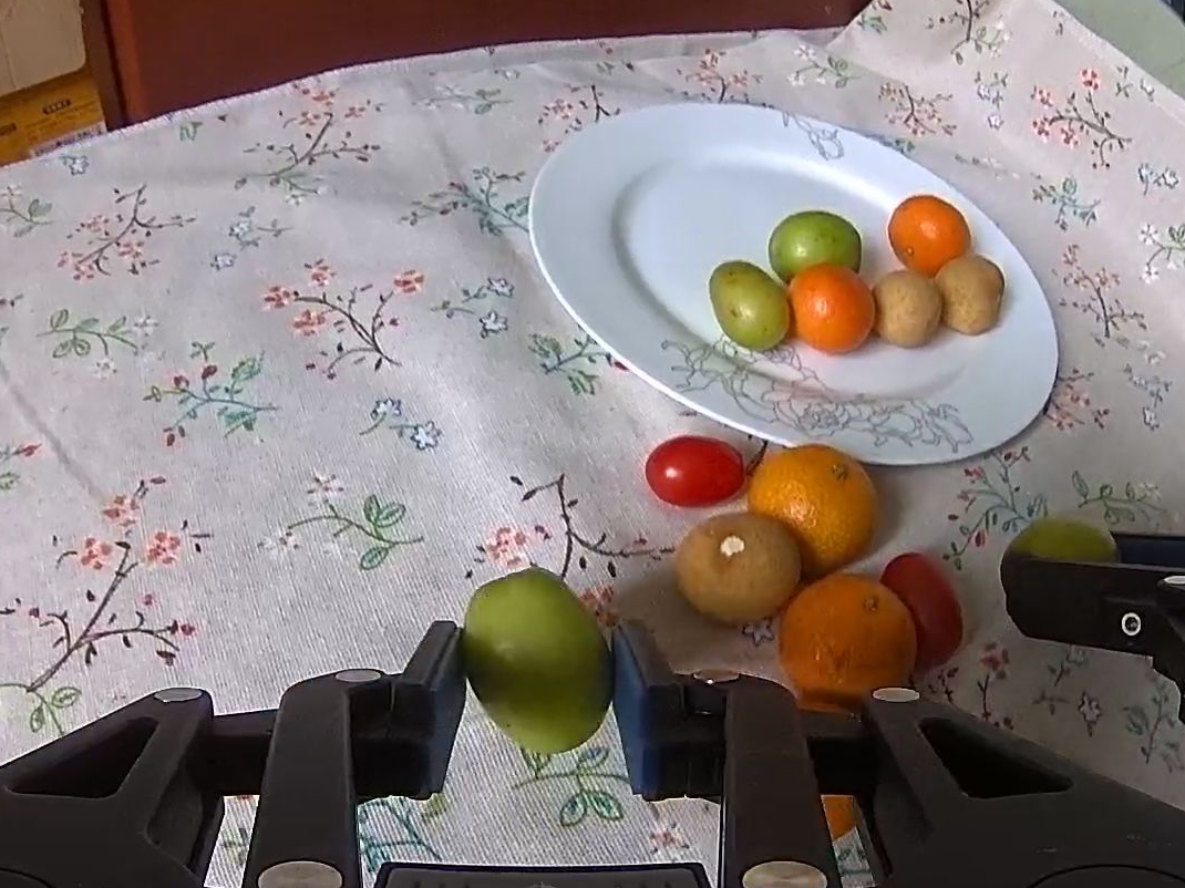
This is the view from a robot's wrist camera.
Which side edge of the image does the brown fruit located at <737, 566> fail to be nearer to than the round green fruit located at <531, 640>, left or right? Left
If the brown fruit located at <737, 566> were moved to the other side of the round green fruit located at <531, 640>, which way would it travel in the picture, right or left? Left
